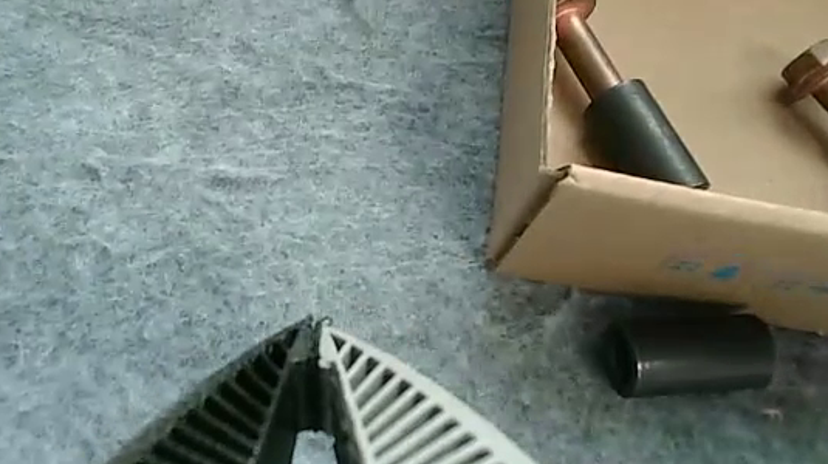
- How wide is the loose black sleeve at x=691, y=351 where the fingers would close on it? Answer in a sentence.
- In reality, the loose black sleeve at x=691, y=351 is 1.9 centimetres wide.
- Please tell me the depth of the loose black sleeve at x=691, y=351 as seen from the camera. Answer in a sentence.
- The distance between the lens and the loose black sleeve at x=691, y=351 is 16.1 centimetres.
